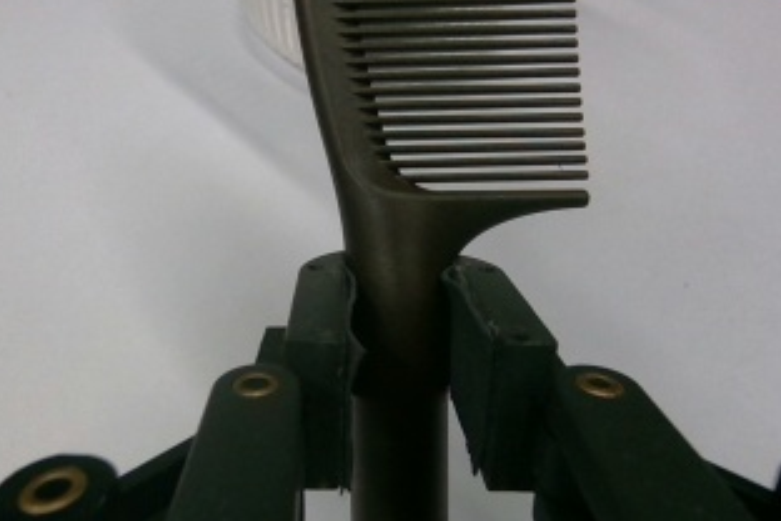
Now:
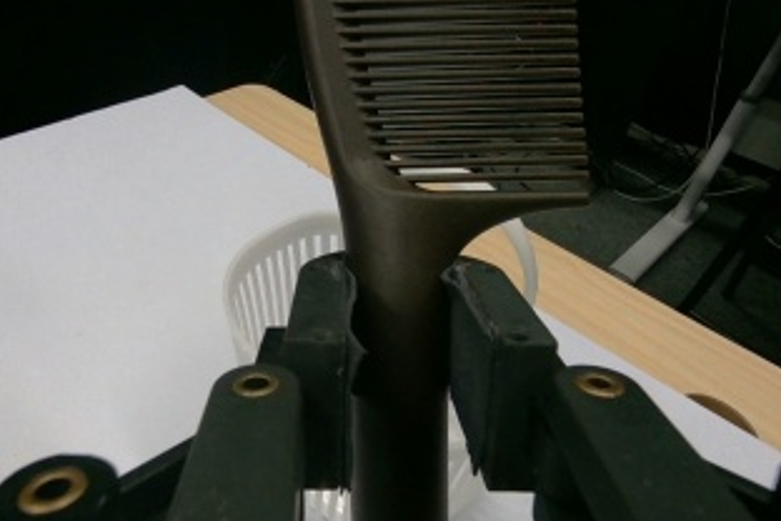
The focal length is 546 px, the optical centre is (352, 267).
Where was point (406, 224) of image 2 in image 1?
moved
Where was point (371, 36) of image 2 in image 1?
moved
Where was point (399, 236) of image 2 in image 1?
moved
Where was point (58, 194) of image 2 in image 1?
out of view
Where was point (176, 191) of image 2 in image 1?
out of view
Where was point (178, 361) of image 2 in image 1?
out of view
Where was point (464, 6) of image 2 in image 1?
moved
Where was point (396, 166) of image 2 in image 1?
moved
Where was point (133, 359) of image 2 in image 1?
out of view
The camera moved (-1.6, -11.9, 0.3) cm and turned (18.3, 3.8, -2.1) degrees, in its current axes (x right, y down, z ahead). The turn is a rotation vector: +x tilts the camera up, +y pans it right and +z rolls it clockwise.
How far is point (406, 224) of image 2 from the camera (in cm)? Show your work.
In image 1: it moved, so can't triangulate
Depth by eye ≈ 9.2 cm
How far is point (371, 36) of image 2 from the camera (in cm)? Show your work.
In image 1: it moved, so can't triangulate
Depth by eye ≈ 9.5 cm
